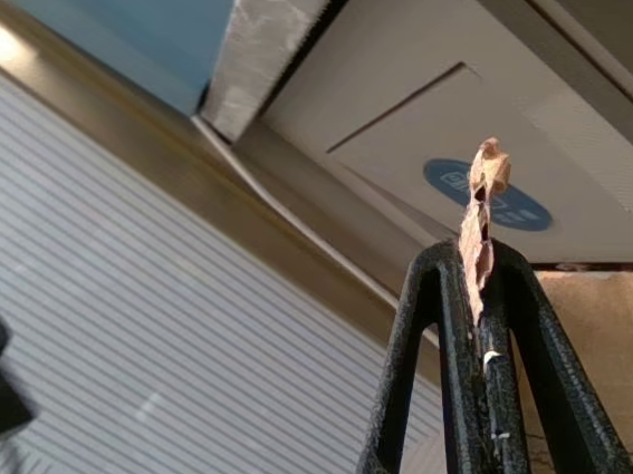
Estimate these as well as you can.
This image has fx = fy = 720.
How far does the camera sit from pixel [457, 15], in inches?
Measured from the camera, pixel [457, 15] is 12.5 in away.
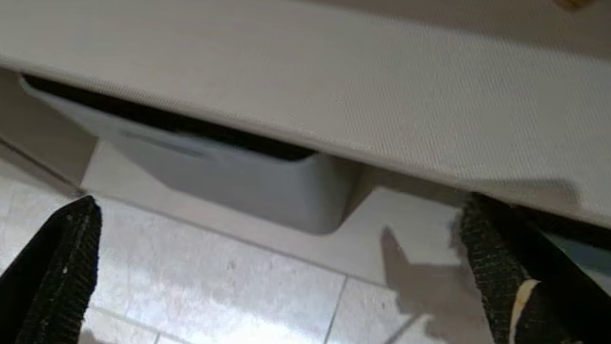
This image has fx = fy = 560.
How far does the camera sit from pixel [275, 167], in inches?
Measured from the camera, pixel [275, 167] is 15.4 in away.
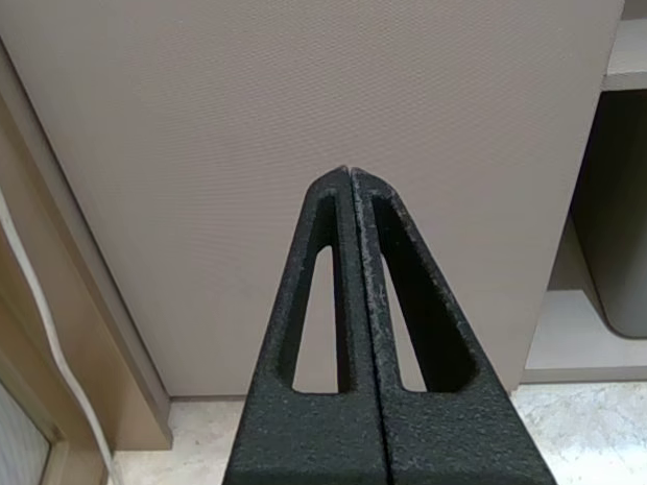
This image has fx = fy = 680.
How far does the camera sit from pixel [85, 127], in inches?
Measured from the camera, pixel [85, 127] is 20.7 in away.
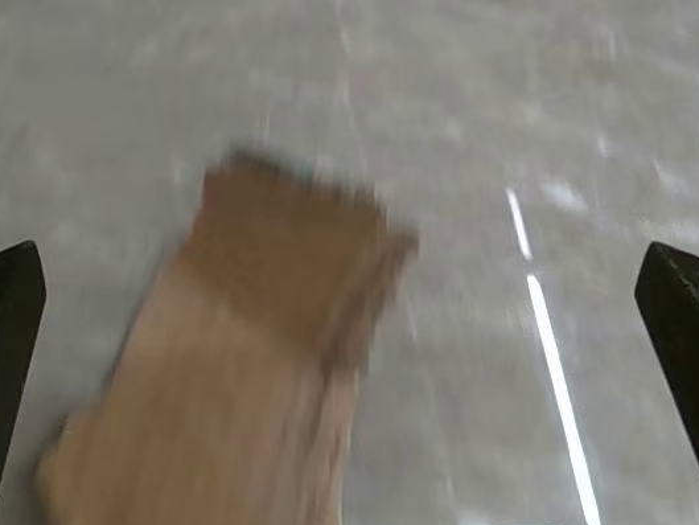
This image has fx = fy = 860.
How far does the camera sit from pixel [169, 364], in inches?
Measured from the camera, pixel [169, 364] is 8.3 in away.
